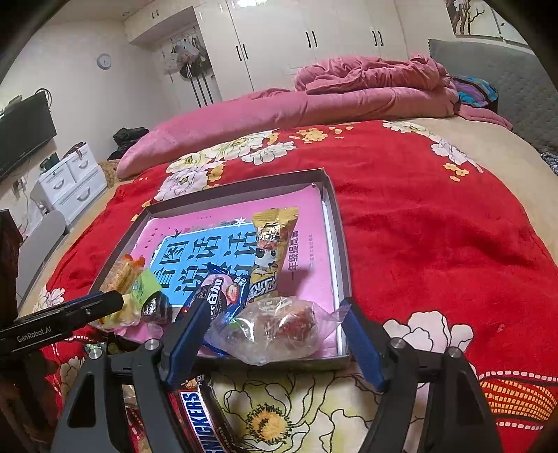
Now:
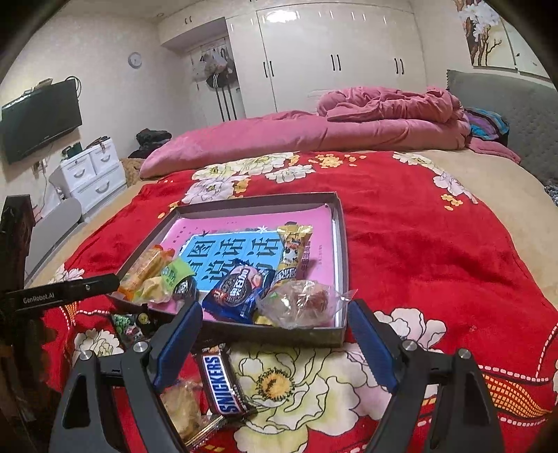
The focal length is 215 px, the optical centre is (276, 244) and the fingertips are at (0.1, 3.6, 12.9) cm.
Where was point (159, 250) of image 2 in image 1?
[128, 260]
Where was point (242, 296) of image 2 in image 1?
[216, 316]
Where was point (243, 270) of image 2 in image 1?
[216, 281]
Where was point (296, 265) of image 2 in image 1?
[275, 271]
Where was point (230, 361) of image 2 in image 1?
[212, 395]
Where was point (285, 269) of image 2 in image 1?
[258, 281]
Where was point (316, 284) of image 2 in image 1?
[294, 301]
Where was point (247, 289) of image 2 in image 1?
[222, 305]
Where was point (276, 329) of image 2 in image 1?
[247, 364]
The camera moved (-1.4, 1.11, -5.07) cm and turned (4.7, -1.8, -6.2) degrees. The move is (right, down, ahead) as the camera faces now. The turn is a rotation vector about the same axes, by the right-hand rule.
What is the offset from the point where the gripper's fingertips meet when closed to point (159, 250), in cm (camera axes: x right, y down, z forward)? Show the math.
In image 1: (128, 260)
Lens distortion: too large to triangulate
Depth by eye ≈ 28.2 cm
Right of the camera ≈ -17.2 cm
Down from the camera ≈ 0.9 cm
From the fingertips = (right, down, depth) - fingertips = (-17.2, 0.9, 28.2) - (0.1, 3.6, 12.9) = (-17.3, -2.7, 15.3) cm
Would closing now pinch that exact spot? no
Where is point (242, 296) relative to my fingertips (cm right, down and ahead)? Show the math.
In image 1: (216, 316)
Lens distortion: small
Corrected for the turn = (216, 316) rotated by (-4.7, 1.8, 6.2) degrees = (213, 329)
Disparity in y = 329 - 296 = 33 px
Pixels from centre = 329 - 244 = 85 px
Depth = (focal length × move down - pixels from centre × move ahead) / disparity = (215 × 1.11 - 85 × (-5.07)) / 33 = (238.65 - (-430.95)) / 33 = 669.6 / 33 = 20.3 cm
Right of the camera ≈ -3.3 cm
Down from the camera ≈ 5.1 cm
From the fingertips = (right, down, depth) - fingertips = (-3.3, 5.1, 20.3) - (0.1, 3.6, 12.9) = (-3.4, 1.5, 7.4) cm
Would closing now pinch that exact spot? no
